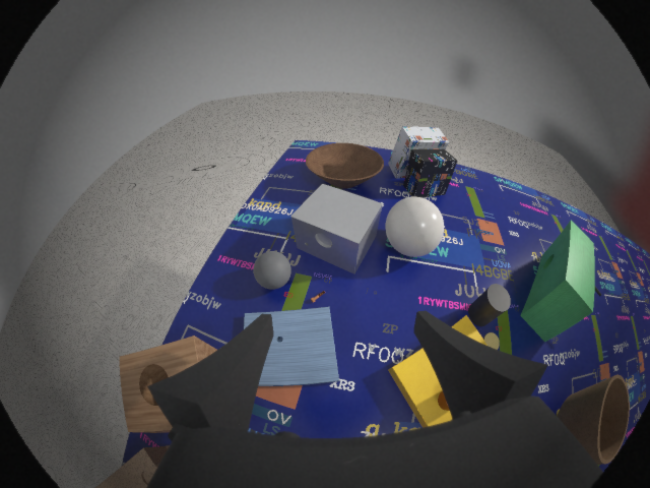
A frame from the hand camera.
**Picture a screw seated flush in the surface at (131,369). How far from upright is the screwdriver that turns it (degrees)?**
approximately 0 degrees

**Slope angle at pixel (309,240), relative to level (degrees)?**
approximately 89 degrees

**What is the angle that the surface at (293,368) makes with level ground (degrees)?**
approximately 0 degrees

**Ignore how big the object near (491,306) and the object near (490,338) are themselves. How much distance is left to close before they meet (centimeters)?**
approximately 1 cm

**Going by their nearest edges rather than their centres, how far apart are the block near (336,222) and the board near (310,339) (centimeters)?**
approximately 5 cm

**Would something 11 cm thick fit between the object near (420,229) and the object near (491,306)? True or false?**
false

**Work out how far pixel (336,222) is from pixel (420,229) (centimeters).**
approximately 9 cm

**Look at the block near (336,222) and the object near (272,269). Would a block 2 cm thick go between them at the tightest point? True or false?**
true

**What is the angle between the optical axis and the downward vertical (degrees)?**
approximately 40 degrees

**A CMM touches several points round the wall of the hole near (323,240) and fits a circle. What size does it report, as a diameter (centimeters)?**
approximately 2 cm

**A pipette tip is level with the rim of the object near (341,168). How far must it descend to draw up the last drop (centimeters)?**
approximately 4 cm

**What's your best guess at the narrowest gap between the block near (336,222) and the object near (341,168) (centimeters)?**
approximately 3 cm

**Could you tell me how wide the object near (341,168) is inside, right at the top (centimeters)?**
approximately 12 cm

